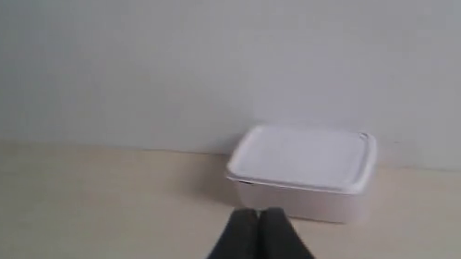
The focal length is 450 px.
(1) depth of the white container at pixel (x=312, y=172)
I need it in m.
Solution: 0.637 metres.
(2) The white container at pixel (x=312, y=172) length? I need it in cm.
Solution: 20.3 centimetres.
